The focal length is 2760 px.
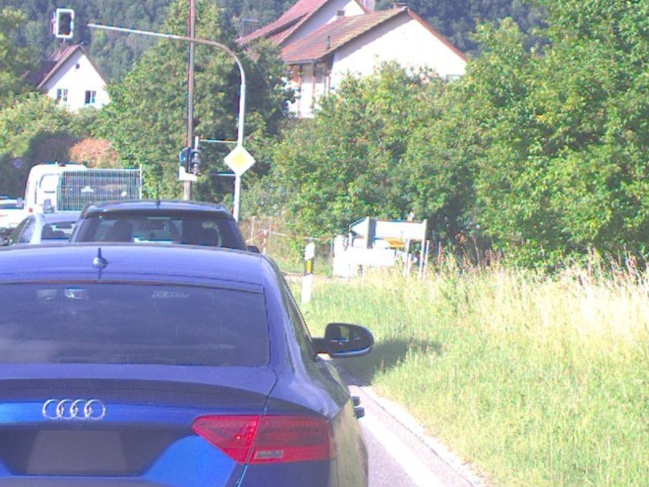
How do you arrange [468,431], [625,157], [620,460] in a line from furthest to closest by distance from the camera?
[625,157] > [468,431] > [620,460]

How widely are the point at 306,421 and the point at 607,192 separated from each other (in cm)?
2775

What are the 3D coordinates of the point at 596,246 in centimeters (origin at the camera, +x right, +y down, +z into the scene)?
(362, 4, 3686)

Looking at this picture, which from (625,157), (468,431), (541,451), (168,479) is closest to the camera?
(168,479)

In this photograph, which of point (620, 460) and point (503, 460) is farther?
point (503, 460)

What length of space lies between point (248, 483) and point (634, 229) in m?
27.8

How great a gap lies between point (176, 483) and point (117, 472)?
0.59 ft

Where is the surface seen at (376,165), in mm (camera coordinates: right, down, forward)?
(1288, -1900, 67775)

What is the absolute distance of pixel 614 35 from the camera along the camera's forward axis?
121 feet

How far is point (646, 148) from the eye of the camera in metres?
35.6

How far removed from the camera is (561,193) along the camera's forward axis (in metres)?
36.8

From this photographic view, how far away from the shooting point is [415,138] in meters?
69.4

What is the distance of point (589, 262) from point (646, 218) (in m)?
0.95

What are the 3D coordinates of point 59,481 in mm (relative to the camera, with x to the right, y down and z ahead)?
(-788, 705, 8186)

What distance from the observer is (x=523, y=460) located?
15815mm

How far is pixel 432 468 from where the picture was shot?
1644 cm

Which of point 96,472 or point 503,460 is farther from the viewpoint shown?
point 503,460

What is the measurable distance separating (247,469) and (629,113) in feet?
94.2

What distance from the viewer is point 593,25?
36.9 m

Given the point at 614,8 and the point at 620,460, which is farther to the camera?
the point at 614,8

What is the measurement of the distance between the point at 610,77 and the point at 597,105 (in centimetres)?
43

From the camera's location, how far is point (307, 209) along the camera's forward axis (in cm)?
7552

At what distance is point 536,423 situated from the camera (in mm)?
17411
